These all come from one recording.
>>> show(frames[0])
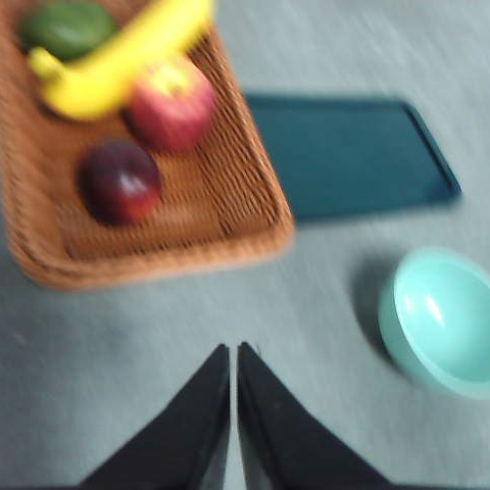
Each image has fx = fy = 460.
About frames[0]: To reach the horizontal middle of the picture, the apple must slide right.
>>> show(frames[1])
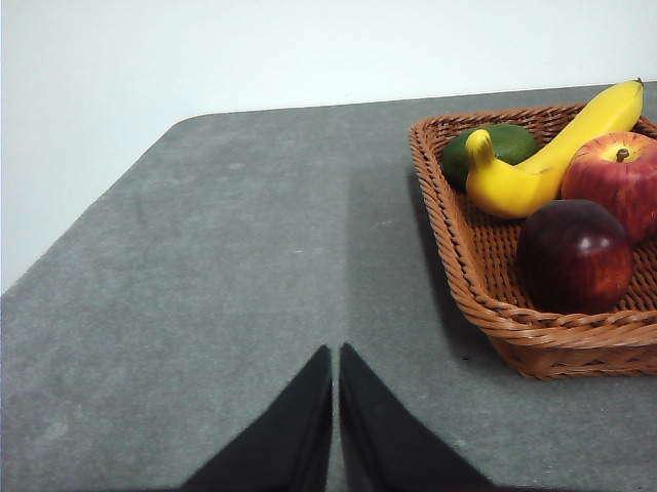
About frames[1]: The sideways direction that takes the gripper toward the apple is right.
